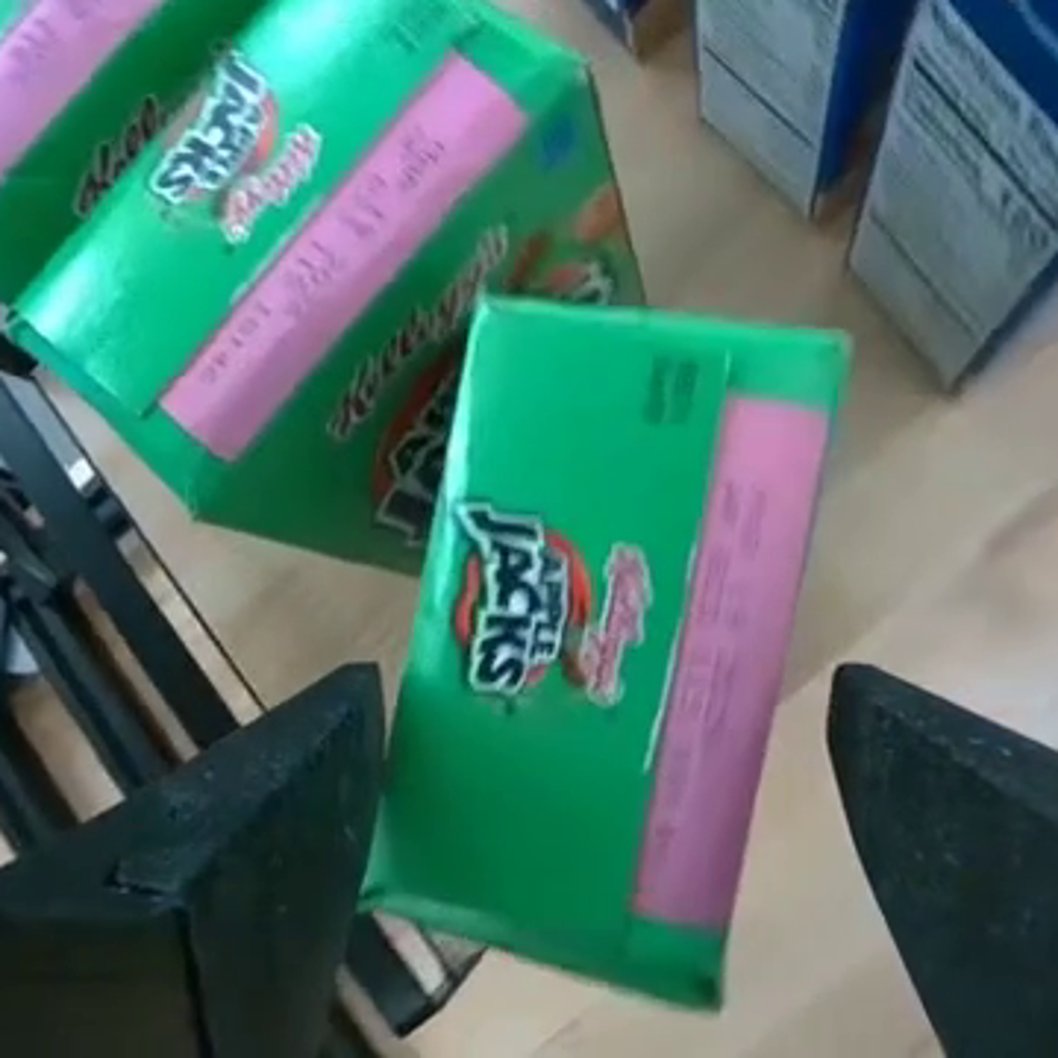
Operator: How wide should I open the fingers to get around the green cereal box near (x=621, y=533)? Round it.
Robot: Edge to edge, the green cereal box near (x=621, y=533) spans 4 centimetres.
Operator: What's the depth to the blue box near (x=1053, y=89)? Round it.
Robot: From where the picture was taken, the blue box near (x=1053, y=89) is about 11 centimetres away.
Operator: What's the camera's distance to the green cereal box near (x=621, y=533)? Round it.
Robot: The green cereal box near (x=621, y=533) has a depth from the camera of 10 centimetres.
